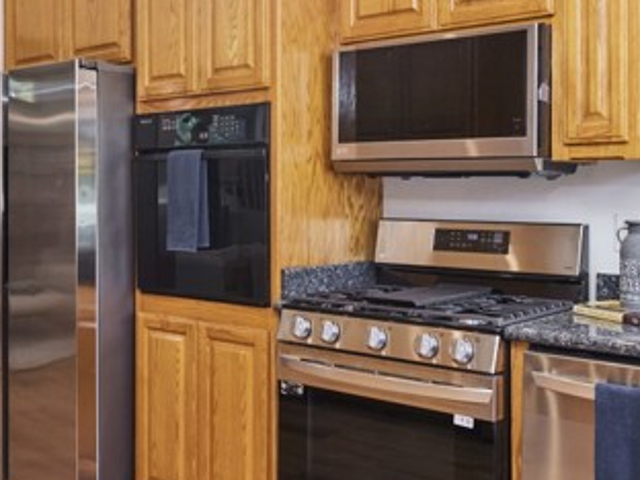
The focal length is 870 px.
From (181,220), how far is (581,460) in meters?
1.52

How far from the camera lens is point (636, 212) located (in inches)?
112

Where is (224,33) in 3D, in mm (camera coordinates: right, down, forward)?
(-335, -724, 3009)

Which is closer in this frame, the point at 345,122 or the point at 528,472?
the point at 528,472

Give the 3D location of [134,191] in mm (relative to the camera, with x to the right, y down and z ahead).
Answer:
(-716, -185, 3308)

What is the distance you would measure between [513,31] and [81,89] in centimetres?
153

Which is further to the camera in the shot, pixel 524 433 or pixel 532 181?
pixel 532 181

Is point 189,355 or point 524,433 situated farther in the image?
point 189,355

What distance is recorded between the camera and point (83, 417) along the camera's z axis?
3.21 meters

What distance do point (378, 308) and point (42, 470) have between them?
1.56 m

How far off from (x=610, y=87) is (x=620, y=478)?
1.08 m

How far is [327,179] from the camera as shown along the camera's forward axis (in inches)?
123

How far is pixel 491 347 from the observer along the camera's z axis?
241cm

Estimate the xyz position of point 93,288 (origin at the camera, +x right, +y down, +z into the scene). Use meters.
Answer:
(-0.84, 0.18, 3.19)

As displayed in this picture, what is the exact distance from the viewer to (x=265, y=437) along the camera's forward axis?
2.95 meters

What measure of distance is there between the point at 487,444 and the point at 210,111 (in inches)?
56.7

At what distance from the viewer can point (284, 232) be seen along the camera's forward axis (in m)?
2.91

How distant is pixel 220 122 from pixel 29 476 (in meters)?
1.60

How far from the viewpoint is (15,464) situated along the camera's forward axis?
3448 millimetres

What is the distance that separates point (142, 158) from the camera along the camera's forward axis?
3.27 m

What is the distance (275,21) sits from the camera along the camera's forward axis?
2.86 meters
